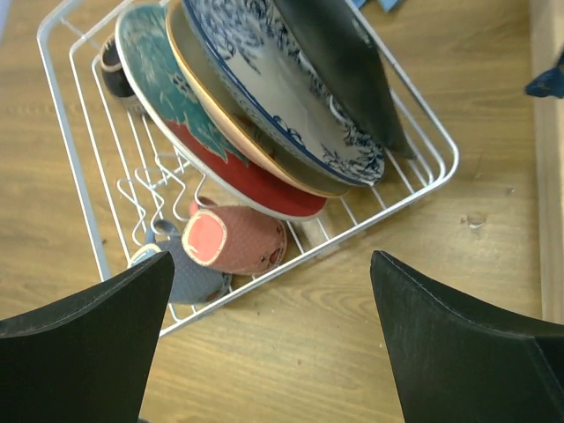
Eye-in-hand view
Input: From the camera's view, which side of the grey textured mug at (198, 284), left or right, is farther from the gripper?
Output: left
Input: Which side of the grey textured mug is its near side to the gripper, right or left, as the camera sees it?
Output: right
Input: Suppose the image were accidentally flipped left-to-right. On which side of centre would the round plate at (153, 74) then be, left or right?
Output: right
